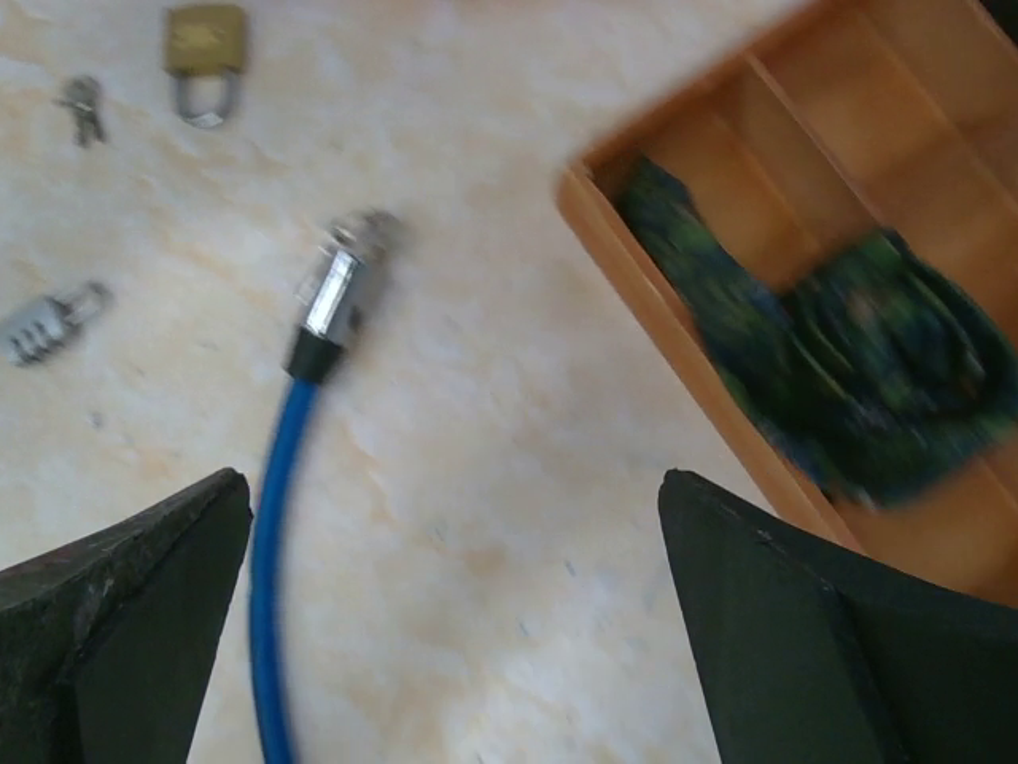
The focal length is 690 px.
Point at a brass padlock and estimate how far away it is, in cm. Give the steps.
Location: (207, 40)
Edges: (166, 66), (244, 66)
Apparent span = 244 − 166 = 78 px
True span ≈ 4.0 cm
Distance from the camera = focal length × true span ÷ apparent span = 690 × 4.0 ÷ 78 = 35.4 cm
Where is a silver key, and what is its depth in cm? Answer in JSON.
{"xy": [81, 94], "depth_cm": 34.0}
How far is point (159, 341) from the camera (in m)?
0.33
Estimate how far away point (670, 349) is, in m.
0.30
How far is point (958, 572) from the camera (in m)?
0.30
